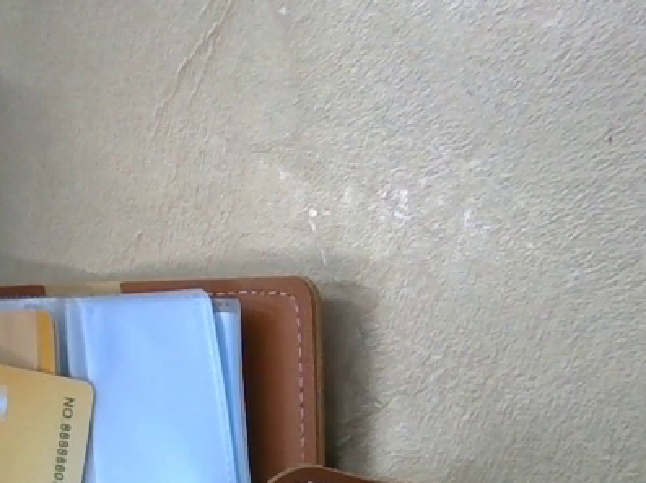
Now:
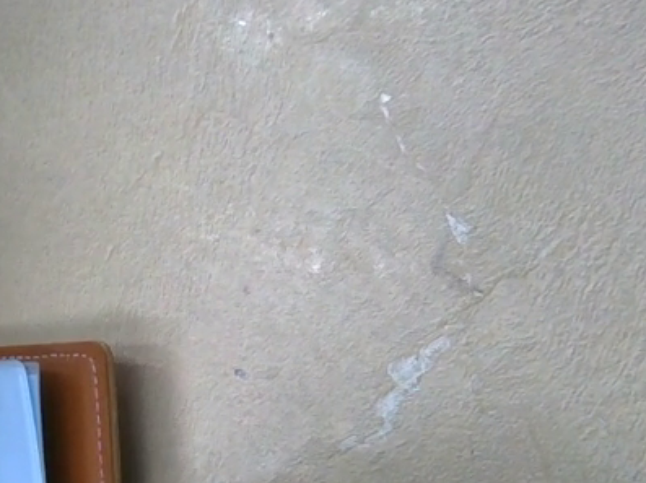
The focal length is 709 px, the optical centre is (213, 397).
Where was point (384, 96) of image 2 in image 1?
[312, 211]
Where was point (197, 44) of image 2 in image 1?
[171, 138]
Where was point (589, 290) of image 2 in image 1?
[464, 421]
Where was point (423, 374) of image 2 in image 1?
hidden
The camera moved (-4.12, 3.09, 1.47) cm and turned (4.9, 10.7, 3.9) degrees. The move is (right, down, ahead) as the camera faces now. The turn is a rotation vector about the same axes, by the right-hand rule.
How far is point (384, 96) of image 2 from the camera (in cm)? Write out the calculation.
In image 1: (312, 211)
Lens distortion: small
Without the rotation = (312, 211) rotated by (-4.9, -10.7, -3.9) degrees = (168, 274)
Disparity in x = 168 − 384 = -216 px
Pixels from centre = 168 − 213 = -45 px
Depth = (focal length × move right − pixels from centre × move ahead) ÷ disparity = (709 × (-4.12) − (-45) × 1.47) ÷ (-216) = (-2921.08 − (-66.15)) ÷ (-216) = -2854.93 ÷ (-216) = 13.2 cm
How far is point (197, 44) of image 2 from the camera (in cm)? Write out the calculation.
In image 1: (171, 138)
Lens distortion: small
Without the rotation = (171, 138) rotated by (-4.9, -10.7, -3.9) degrees = (22, 206)
Disparity in x = 22 − 197 = -175 px
Pixels from centre = 22 − 213 = -191 px
Depth = (focal length × move right − pixels from centre × move ahead) ÷ disparity = (709 × (-4.12) − (-191) × 1.47) ÷ (-175) = (-2921.08 − (-280.77)) ÷ (-175) = -2640.31 ÷ (-175) = 15.1 cm
